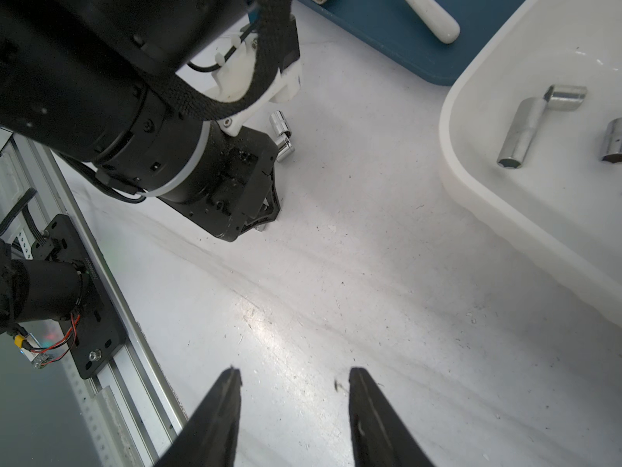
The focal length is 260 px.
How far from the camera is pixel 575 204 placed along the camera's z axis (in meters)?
0.202

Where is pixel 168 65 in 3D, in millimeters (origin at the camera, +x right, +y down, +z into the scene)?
(-54, -59, 96)

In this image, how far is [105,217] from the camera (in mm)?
323

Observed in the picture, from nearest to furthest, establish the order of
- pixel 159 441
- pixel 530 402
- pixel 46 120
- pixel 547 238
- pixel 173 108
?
pixel 46 120 < pixel 173 108 < pixel 547 238 < pixel 530 402 < pixel 159 441

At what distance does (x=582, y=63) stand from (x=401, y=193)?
159 millimetres

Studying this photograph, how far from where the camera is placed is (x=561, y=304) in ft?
0.644

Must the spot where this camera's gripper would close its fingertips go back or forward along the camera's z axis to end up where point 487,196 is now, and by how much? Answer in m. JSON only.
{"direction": "forward", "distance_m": 0.065}

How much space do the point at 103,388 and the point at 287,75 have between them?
35.3 centimetres

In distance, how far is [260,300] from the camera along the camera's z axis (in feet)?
0.830

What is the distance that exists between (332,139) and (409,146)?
0.236ft

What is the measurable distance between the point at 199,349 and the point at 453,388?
0.750ft

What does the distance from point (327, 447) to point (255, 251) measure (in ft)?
0.555

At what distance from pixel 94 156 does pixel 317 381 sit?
21.7 centimetres

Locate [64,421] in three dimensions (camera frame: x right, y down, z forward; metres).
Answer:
(-0.285, 0.202, 0.284)

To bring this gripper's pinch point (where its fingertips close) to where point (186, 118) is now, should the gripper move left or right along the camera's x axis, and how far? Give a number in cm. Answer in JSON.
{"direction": "left", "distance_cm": 5.6}

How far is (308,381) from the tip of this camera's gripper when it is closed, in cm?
15.2

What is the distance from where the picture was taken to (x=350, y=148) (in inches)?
10.05

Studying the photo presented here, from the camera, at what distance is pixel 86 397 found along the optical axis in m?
0.282

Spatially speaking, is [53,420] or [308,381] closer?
[308,381]

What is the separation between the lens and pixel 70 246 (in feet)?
1.024

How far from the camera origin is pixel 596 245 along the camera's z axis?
0.196 metres

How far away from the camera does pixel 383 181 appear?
0.793 ft

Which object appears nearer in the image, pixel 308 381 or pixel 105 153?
pixel 105 153

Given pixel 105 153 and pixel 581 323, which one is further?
pixel 581 323

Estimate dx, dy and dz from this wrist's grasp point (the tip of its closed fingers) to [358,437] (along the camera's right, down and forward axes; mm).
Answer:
(20, 10, -11)

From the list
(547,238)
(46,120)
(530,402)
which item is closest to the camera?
(46,120)

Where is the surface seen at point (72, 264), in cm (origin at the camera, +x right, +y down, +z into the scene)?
(-28.9, 3.5, 29.8)
